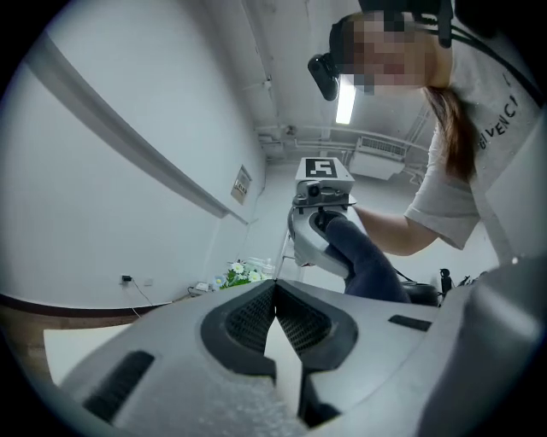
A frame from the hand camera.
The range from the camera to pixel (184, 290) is 1.26 m.
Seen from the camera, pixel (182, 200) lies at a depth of 1.18 m.
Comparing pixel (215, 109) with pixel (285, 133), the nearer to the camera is pixel (215, 109).
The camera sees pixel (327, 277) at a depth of 1.98 m.
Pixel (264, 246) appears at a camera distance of 2.37 m.
